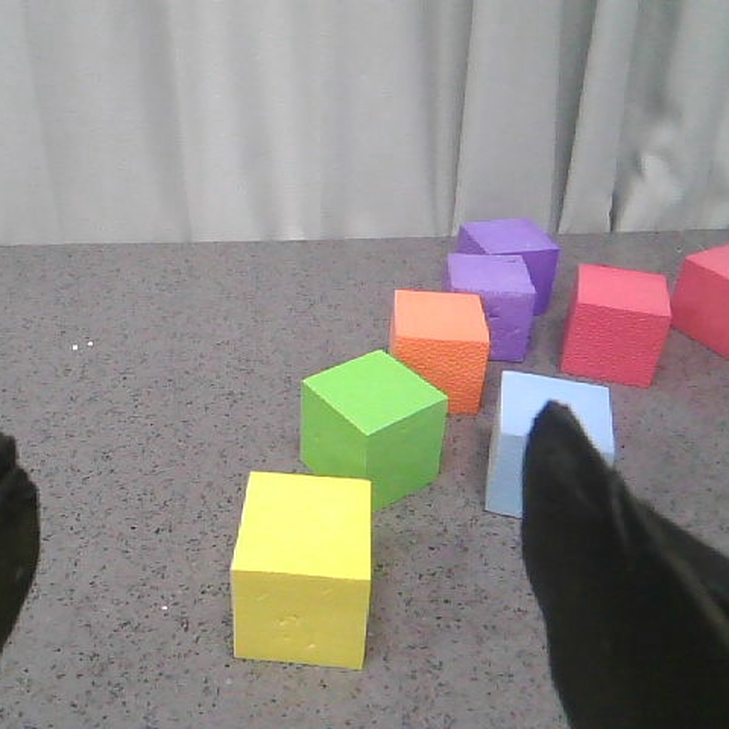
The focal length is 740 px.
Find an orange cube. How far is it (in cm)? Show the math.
Position in the image: (439, 330)
Endpoints: (391, 349), (488, 354)
Size in the image = sqrt((488 - 391)^2 + (354 - 349)^2) = 97 px
True size: about 6.2 cm
Depth = focal length * true size / size in the image = 740 * 6.2 / 97 = 47.3 cm
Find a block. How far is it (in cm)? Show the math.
Position in the image: (301, 561)
Endpoints: (294, 660), (308, 475)
Size in the image = sqrt((308 - 294)^2 + (660 - 475)^2) = 186 px
True size: about 8.3 cm
Depth = focal length * true size / size in the image = 740 * 8.3 / 186 = 33.0 cm
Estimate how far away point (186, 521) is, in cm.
42.2
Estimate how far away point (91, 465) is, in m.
0.461
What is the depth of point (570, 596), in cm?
9.1
